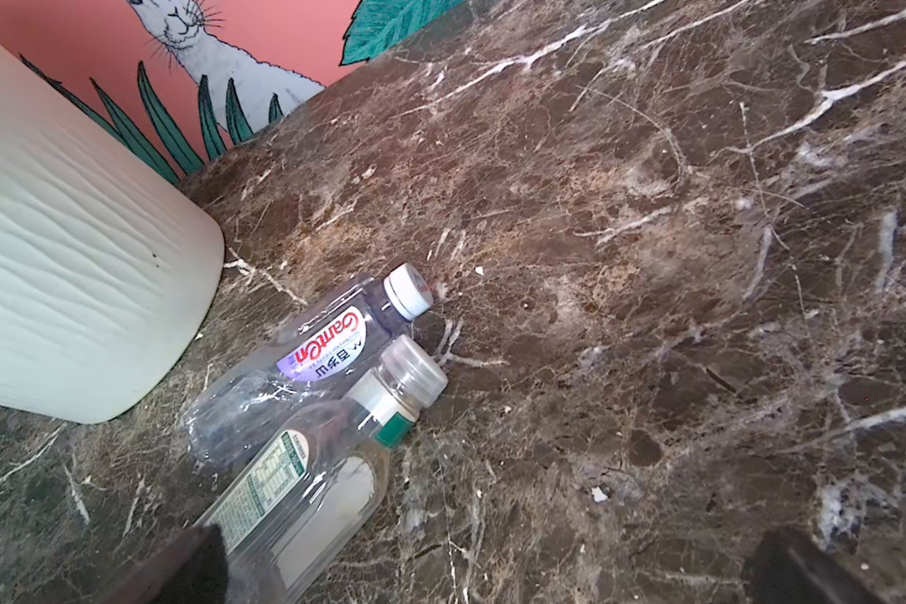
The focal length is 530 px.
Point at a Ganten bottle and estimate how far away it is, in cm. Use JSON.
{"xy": [308, 352], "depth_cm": 33.1}
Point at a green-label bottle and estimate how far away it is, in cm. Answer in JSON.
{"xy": [300, 502], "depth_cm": 27.6}
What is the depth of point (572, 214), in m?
0.353
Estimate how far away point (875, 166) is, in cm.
27.6
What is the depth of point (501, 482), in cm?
28.7
